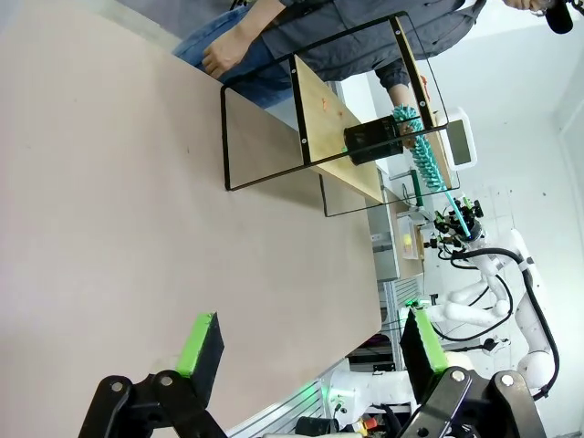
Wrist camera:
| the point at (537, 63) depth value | 2.08 m |
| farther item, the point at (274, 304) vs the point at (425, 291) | the point at (425, 291) |
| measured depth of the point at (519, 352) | 2.63 m |
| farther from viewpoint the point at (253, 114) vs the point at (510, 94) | the point at (510, 94) |
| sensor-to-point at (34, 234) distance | 0.26 m |
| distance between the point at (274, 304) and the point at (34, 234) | 0.43 m |
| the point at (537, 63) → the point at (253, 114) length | 2.90 m |
